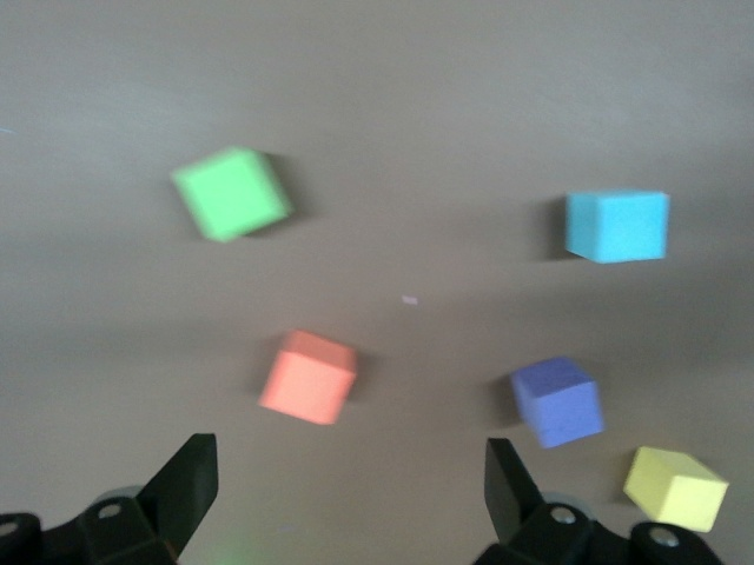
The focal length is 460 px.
### Someone behind the camera is looking at the orange cube near (308, 377). Which way should they turn their head to see the light blue block near (616, 225), left or right?
right

### Which direction in the camera image, right or left, would you advise sending the gripper so it ends up farther from the light blue block near (616, 225)?
left

### In a mirror-image copy of the picture, is the green cube near (232, 193) farther right than the purple block near (556, 401)?
yes

### From the camera's view, if the gripper moved a little leftward, would the space between it and the green cube near (232, 193) get smaller or larger?
smaller

### To nudge the purple block near (556, 401) with the gripper, which way should the gripper head, right or left, from the camera's view?
right

